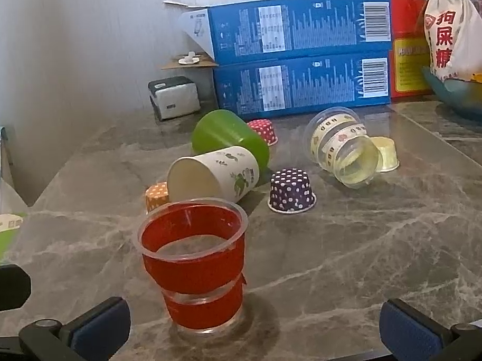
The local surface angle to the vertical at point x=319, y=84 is 0 degrees.
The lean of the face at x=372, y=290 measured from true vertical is 90 degrees.
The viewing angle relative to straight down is 65 degrees.
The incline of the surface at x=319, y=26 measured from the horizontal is 90 degrees.
